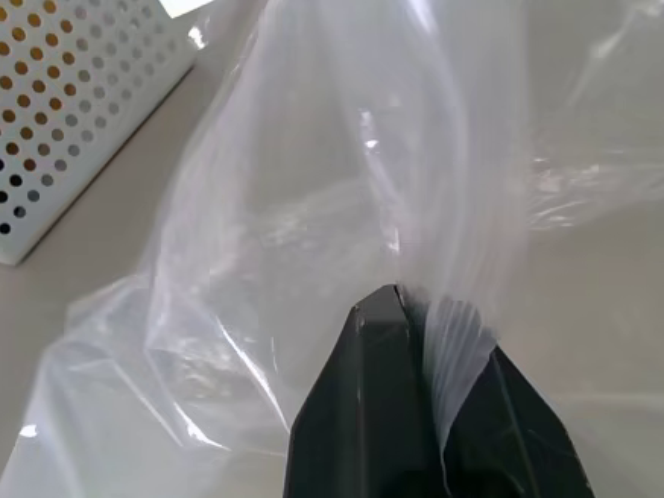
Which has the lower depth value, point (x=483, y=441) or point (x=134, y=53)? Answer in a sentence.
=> Point (x=483, y=441) is nearer.
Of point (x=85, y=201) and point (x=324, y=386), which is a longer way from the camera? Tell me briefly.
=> Probably point (x=85, y=201).
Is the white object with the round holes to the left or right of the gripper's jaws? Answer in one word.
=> left
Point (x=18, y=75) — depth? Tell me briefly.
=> Somewhere near 17.3 inches.
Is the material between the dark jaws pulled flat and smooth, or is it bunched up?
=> bunched up
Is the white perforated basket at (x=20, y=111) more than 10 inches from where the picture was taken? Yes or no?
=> Yes.
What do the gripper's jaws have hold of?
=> clear plastic sheet or bag
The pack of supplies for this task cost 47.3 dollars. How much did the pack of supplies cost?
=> 47.3 dollars
